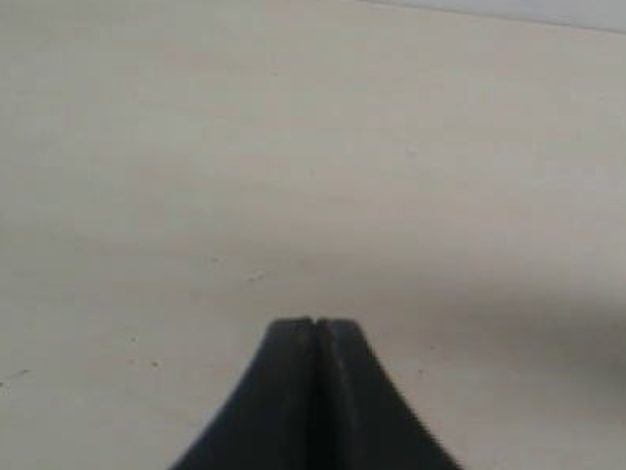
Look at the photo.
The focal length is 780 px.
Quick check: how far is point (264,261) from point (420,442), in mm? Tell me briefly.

roughly 313 mm

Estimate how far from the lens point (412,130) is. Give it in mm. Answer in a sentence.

Point (412,130) sits about 508 mm away.

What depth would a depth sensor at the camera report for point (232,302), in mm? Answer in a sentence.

It's roughly 372 mm from the lens.

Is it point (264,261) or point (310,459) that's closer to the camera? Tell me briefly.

Point (310,459), it seems.

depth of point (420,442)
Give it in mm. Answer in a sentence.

It's 85 mm away.

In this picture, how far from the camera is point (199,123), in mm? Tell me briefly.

Roughly 485 mm.

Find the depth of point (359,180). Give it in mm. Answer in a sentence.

It's roughly 459 mm from the lens.

